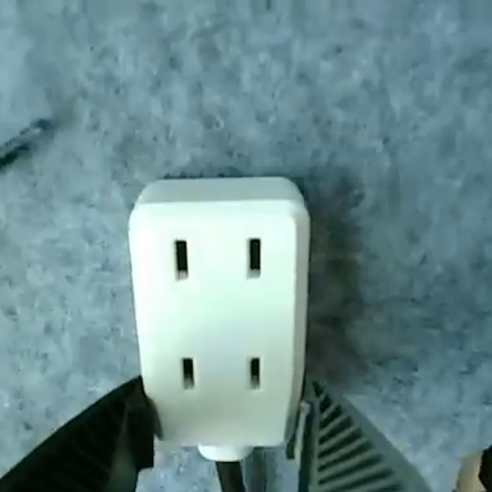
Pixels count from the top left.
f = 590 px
**How far away does the white adapter at [219, 246] sit from the point where this was shot? Roughly is fine.**
roughly 4 in

**Does the white adapter at [219, 246] measure wider than 1.8 in across?**
no

**What's the real length of the white adapter at [219, 246], longest dimension? Roughly is fine.**
roughly 2 in

